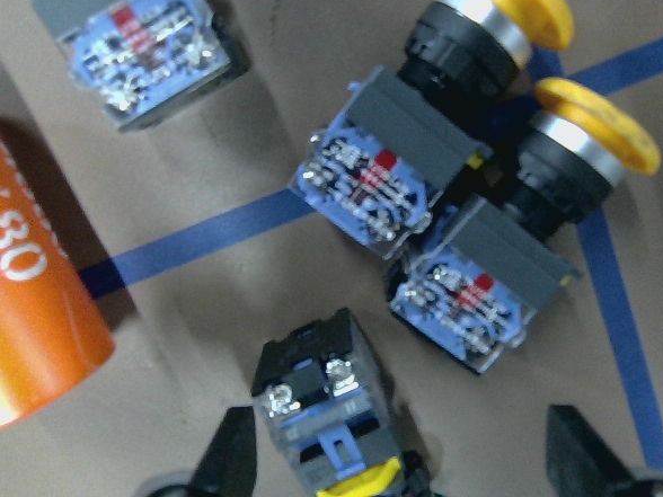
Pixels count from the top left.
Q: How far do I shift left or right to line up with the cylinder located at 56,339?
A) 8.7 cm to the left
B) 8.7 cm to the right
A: A
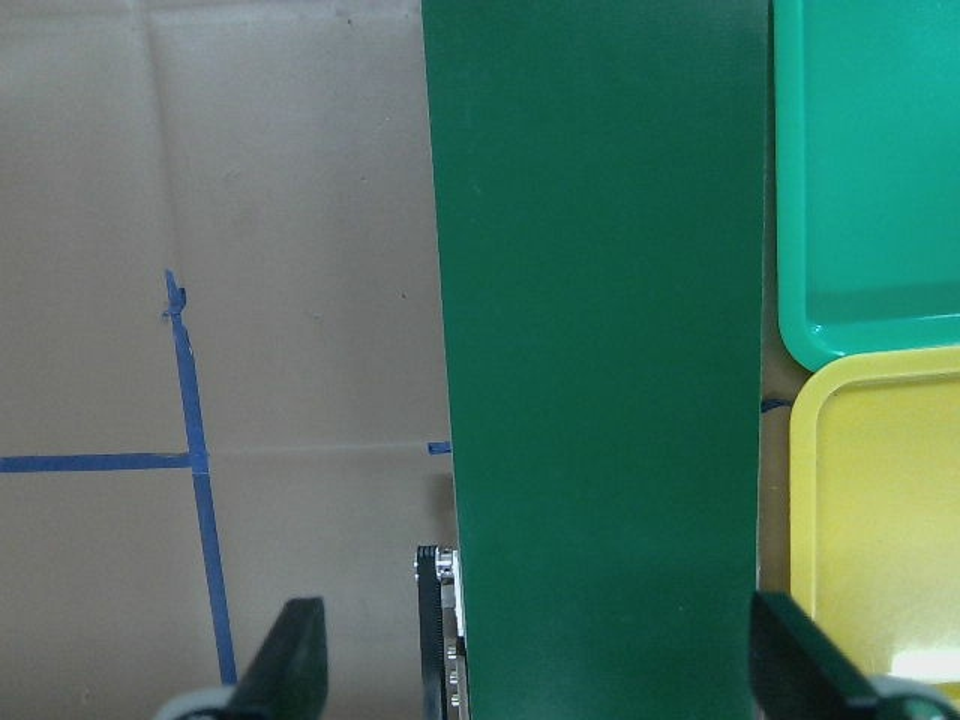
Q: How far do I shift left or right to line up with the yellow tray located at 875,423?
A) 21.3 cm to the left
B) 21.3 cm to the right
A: B
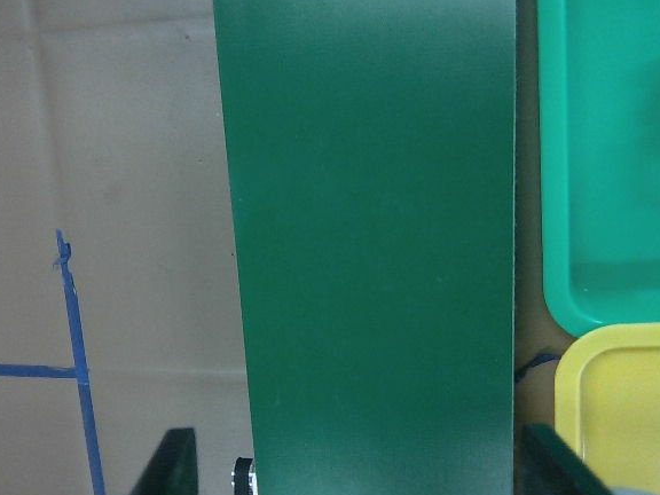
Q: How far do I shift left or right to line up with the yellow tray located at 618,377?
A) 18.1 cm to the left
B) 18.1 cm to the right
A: B
